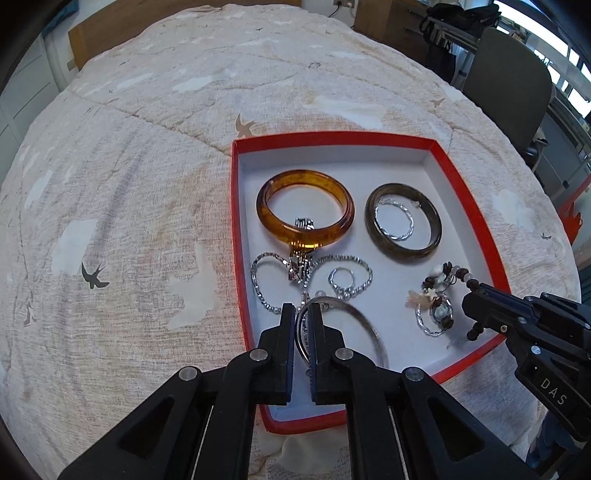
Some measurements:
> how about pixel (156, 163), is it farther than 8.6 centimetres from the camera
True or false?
true
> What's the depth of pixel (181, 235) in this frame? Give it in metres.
Approximately 0.157 metres.
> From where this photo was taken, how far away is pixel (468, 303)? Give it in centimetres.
12.1 centimetres or so.
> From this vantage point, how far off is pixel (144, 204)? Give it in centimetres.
The camera is 16.8 centimetres from pixel (144, 204).
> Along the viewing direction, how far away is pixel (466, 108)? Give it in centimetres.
It's roughly 30.7 centimetres from the lens.
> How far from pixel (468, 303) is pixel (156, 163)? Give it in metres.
About 0.301 metres.
